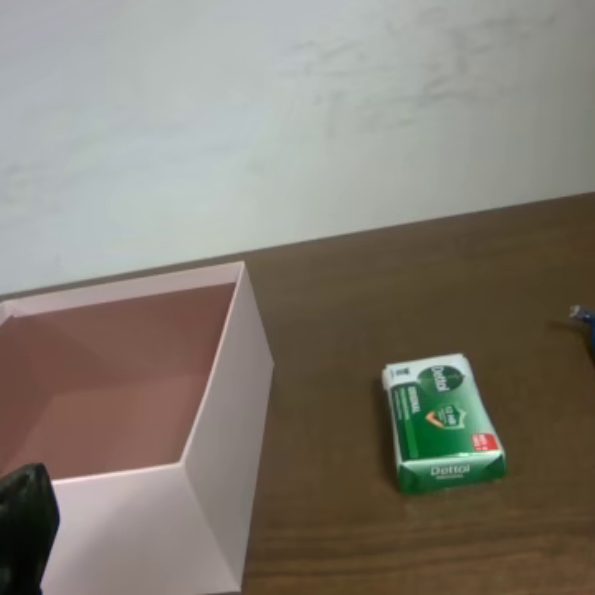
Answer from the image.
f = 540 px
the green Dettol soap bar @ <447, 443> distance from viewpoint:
28.9 centimetres
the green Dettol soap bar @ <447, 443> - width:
5.3 centimetres
